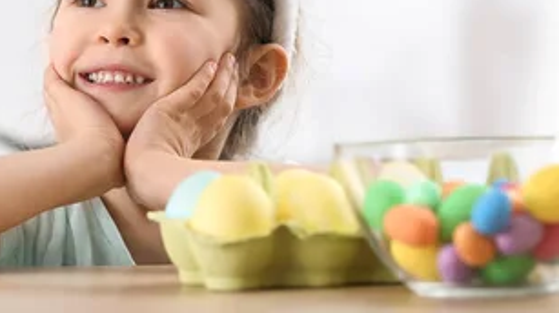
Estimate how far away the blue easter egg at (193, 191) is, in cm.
95.3
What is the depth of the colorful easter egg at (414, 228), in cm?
86.3
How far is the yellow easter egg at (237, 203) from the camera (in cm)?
91.8
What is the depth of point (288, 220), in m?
0.918
